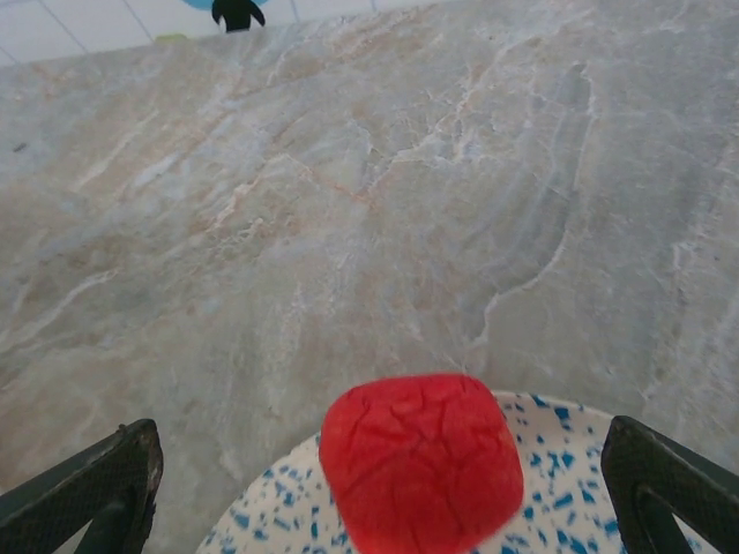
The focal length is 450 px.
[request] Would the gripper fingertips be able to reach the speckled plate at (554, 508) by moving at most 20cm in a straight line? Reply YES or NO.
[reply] YES
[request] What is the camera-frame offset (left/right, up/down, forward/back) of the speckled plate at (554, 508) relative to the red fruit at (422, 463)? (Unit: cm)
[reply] right: 5.1cm, then down: 3.1cm, then forward: 3.5cm
